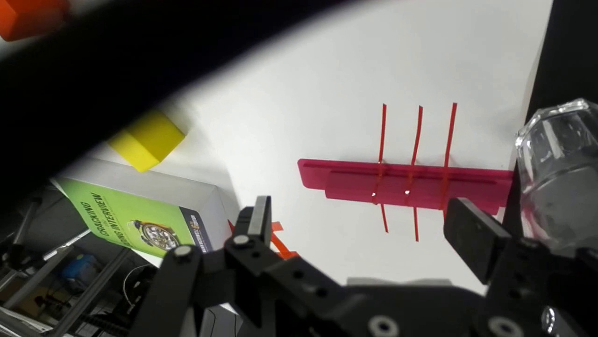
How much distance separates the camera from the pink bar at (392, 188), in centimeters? 29.7cm
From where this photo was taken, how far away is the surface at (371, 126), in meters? 0.284m
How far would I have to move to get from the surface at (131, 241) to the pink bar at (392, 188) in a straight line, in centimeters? 43.9cm
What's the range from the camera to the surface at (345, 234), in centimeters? 40.3cm
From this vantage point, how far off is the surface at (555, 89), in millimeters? 214mm
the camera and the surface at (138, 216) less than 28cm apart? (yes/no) no
